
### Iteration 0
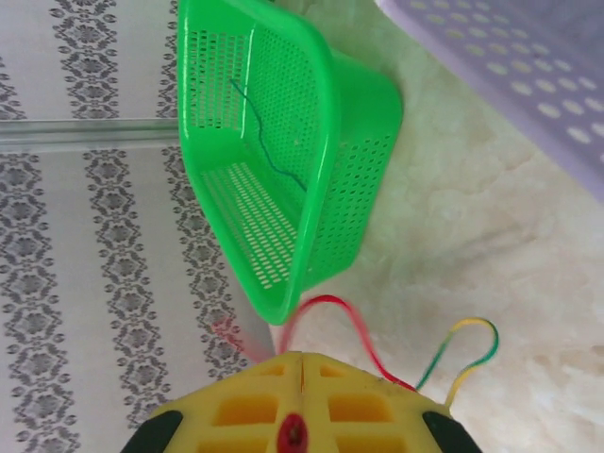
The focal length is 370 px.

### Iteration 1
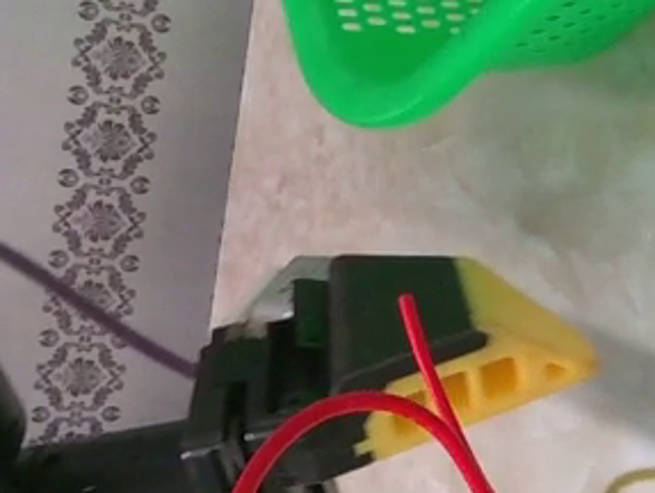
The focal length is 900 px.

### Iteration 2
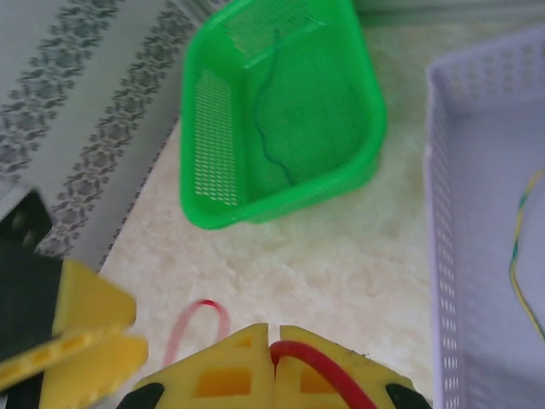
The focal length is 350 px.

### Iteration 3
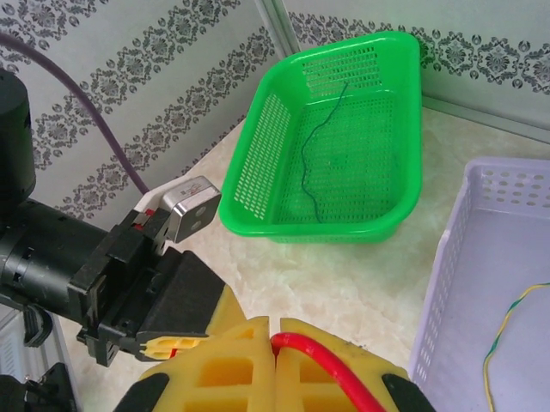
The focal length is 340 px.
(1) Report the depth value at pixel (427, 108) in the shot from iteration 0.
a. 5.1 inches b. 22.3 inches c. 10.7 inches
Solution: c. 10.7 inches
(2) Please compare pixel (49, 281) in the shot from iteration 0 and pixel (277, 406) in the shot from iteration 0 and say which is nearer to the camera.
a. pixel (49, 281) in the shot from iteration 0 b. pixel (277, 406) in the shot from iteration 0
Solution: b. pixel (277, 406) in the shot from iteration 0
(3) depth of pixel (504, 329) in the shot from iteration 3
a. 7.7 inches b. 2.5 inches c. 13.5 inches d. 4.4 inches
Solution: c. 13.5 inches
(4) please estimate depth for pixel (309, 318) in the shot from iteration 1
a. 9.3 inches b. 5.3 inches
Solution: a. 9.3 inches
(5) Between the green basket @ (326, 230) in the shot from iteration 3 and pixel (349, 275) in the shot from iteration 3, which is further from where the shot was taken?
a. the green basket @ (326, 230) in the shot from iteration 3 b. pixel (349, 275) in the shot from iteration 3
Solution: b. pixel (349, 275) in the shot from iteration 3
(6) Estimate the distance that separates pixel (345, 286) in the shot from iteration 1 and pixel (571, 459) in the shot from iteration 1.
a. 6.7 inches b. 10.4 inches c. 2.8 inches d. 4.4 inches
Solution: a. 6.7 inches
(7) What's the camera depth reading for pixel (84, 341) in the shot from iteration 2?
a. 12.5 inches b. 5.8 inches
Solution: b. 5.8 inches
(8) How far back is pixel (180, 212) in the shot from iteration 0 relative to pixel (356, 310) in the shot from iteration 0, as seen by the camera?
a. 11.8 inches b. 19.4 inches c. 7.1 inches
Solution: a. 11.8 inches
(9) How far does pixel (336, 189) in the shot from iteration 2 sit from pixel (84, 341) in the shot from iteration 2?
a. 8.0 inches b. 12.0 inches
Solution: b. 12.0 inches
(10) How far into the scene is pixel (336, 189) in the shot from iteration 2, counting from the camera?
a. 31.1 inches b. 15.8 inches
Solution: b. 15.8 inches
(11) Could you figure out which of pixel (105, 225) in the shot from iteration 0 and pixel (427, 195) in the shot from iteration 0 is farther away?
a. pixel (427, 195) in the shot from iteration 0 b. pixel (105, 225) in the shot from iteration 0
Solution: b. pixel (105, 225) in the shot from iteration 0
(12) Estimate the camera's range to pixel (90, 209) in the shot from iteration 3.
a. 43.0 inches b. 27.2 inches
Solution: b. 27.2 inches
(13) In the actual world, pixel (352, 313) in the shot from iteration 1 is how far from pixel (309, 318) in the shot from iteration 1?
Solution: 0.6 inches
